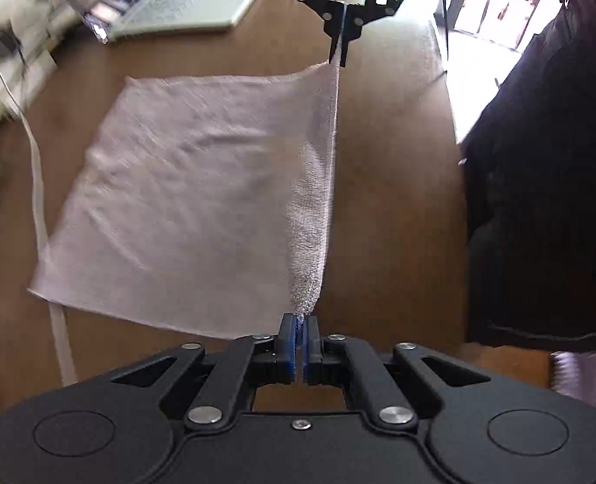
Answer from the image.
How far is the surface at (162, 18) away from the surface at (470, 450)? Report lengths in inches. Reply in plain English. As the crow flies, the surface at (162, 18) to the surface at (470, 450) is 22.3 inches.
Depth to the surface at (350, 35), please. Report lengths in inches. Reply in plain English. In this image, the depth of the surface at (350, 35) is roughly 9.7 inches.
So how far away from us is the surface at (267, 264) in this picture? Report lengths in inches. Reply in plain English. The surface at (267, 264) is at a depth of 10.2 inches.
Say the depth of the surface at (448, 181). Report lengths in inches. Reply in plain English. In camera coordinates, the surface at (448, 181) has a depth of 11.4 inches.
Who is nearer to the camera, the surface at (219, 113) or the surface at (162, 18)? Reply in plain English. Comparing the surface at (219, 113) with the surface at (162, 18), the nearer to the camera is the surface at (219, 113).
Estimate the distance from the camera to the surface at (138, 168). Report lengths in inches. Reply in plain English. Measured from the camera, the surface at (138, 168) is 11.7 inches away.
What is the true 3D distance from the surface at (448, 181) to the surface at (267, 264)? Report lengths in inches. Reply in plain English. In the real scene, the surface at (448, 181) and the surface at (267, 264) are separated by 7.4 inches, point to point.
